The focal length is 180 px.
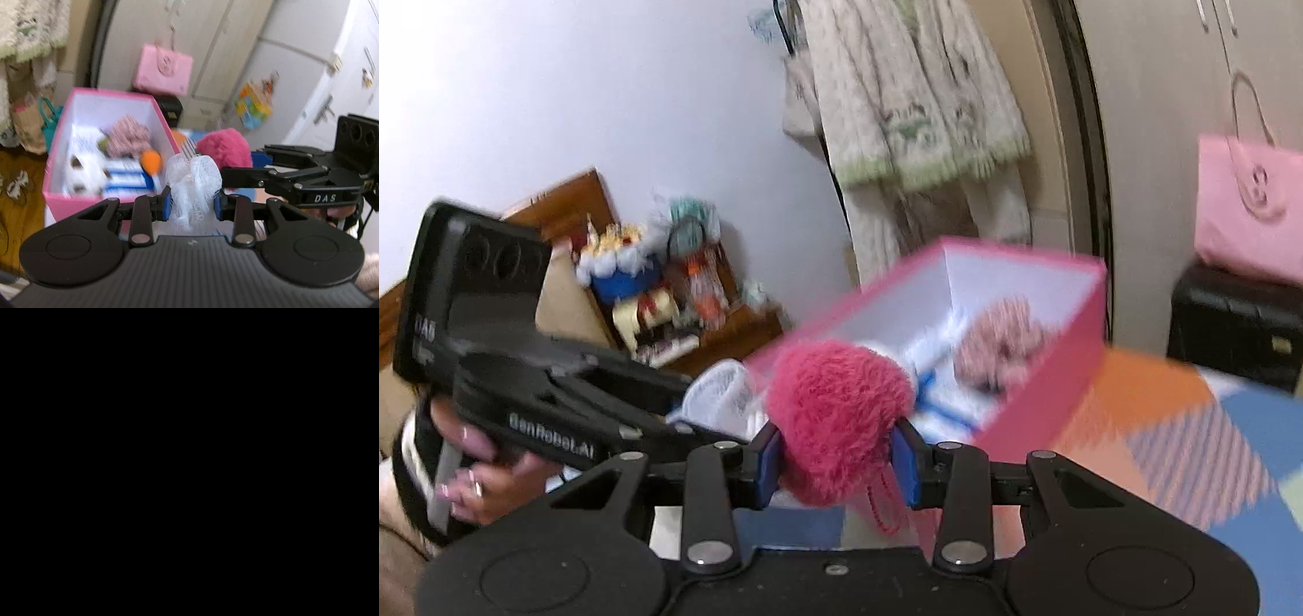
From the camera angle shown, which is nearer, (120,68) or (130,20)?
(130,20)

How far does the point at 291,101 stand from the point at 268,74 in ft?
0.945

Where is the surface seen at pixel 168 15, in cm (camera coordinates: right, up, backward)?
(-13.1, 75.5, -81.5)

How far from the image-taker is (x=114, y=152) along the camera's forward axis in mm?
322

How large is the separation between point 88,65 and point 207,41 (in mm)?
853

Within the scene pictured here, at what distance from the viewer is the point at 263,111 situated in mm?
1011

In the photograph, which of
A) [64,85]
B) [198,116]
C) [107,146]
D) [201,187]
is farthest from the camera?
[198,116]

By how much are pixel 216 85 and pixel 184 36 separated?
46.5 cm

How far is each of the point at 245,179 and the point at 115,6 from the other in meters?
1.025

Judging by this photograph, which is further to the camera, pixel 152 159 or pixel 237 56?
pixel 237 56

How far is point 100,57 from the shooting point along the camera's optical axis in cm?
83.0

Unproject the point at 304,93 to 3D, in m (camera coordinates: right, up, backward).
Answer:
(0.636, 0.296, -0.816)

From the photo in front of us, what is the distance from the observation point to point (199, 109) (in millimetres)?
1380

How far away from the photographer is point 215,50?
42.38 inches

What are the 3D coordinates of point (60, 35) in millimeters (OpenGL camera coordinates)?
(-691, 587, -598)

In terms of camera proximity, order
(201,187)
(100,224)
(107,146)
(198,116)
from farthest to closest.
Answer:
(198,116), (107,146), (201,187), (100,224)

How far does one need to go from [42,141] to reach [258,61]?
1543mm

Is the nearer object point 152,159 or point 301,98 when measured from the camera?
point 152,159

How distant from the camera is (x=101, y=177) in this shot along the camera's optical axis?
243 millimetres

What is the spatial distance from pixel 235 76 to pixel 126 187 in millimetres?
1256

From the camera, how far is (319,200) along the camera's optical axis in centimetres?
11.0

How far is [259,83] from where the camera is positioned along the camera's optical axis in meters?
1.079

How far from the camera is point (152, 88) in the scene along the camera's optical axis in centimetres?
94.3
